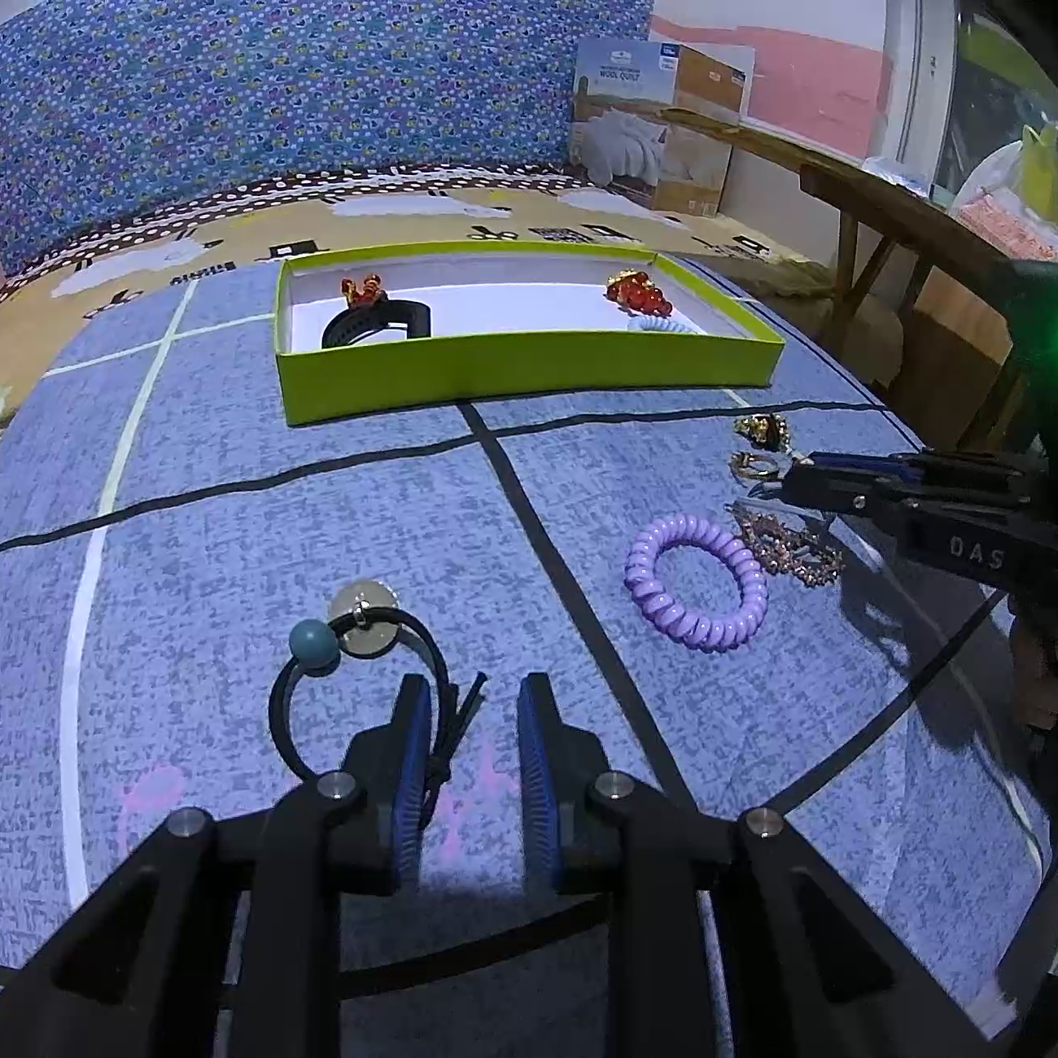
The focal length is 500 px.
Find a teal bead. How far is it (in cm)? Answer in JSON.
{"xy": [314, 644], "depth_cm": 12.5}
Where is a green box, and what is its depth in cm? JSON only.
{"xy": [513, 277], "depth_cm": 31.4}
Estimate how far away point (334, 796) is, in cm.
7.3
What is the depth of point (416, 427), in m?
0.197
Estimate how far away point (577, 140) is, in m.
1.079
